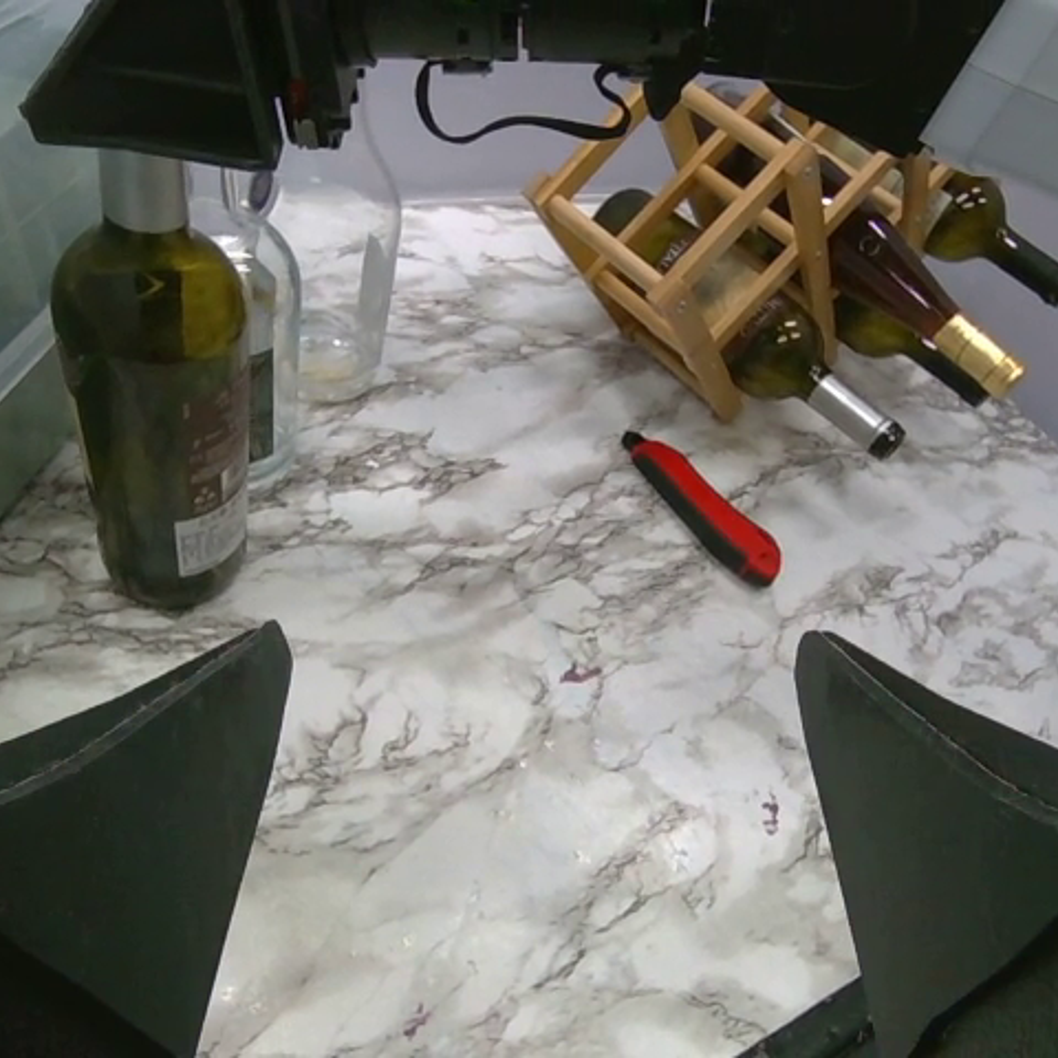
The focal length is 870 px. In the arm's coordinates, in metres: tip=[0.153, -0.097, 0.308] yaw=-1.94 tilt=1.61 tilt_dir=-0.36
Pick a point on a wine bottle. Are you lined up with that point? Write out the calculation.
Wine bottle: pixel (148, 296)
Spot straight below the gripper: (375, 1045)
Error right in the picture ≈ -0.137 m
Error up in the picture ≈ 0.202 m
Picture right, in the arm's axes = (cos(yaw), sin(yaw)) = (cos(-1.94), sin(-1.94)) = (-0.361, -0.933)
Picture up, in the arm's axes = (-sin(yaw), cos(yaw)) = (0.933, -0.361)
Move = error right · picture right + error up · picture up = -0.137 · (-0.361, -0.933) + 0.202 · (0.933, -0.361) = (0.238, 0.055) m
Target = tip + move = (0.153, -0.097) + (0.238, 0.055) = (0.391, -0.042) m
Distance to move = √(0.238² + 0.055²) = 0.244 m
Lined up (within 0.02 m)? 0.244 ≥ 0.02, so no
